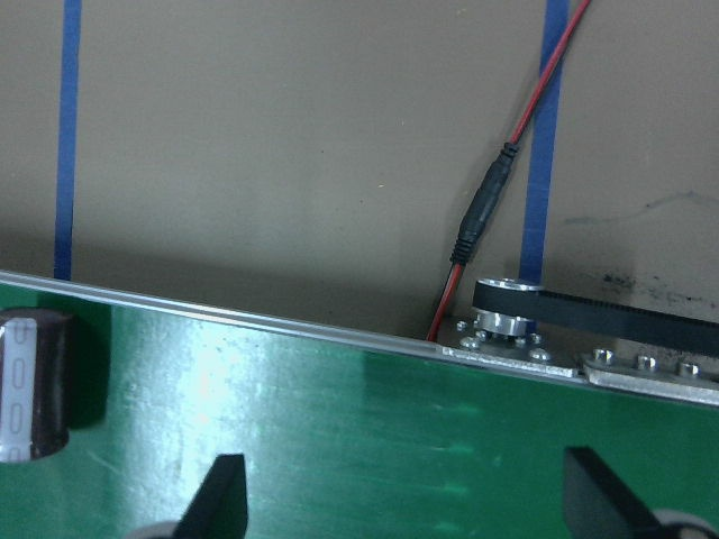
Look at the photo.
How far in front of the end effector tip, along its axis, is the capacitor? Reply in plain English.
About 3.8 centimeters, forward only.
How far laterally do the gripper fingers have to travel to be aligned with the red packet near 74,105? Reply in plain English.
This photo doesn't show any red packet.
